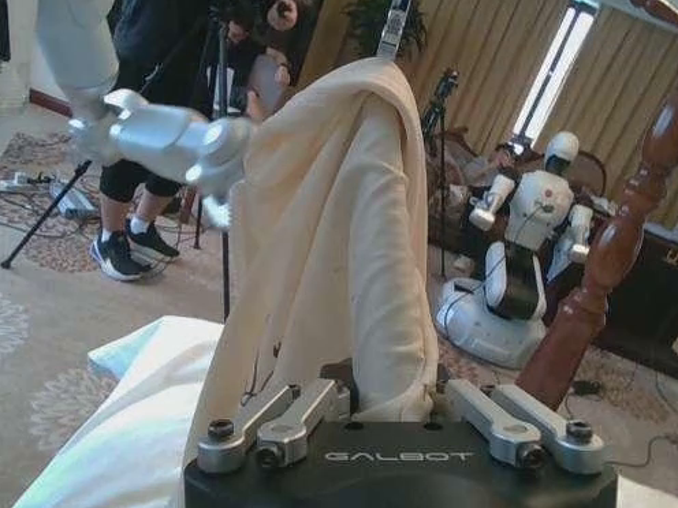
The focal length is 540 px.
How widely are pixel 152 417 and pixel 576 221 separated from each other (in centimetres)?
244.7

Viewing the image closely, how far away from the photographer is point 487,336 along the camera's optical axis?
8.204ft

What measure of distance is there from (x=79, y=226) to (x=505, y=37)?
12.590ft

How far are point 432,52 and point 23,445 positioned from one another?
4.353 m

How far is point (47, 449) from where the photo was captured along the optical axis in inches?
50.89

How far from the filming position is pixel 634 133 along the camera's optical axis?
4592mm

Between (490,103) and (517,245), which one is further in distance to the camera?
(490,103)

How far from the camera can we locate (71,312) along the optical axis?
1.812 metres

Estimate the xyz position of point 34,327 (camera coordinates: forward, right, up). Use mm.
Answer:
(1670, -938, -226)

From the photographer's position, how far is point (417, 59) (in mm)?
4702

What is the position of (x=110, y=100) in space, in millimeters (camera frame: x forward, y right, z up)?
(643, -273, 184)

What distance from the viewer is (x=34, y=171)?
2.755m

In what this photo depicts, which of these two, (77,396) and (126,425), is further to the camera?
(77,396)

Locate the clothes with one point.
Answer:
(335,223)

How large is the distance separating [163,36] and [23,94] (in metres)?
1.460

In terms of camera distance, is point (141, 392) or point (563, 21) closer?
point (141, 392)

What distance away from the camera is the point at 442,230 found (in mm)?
3772

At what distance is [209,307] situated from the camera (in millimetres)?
2156
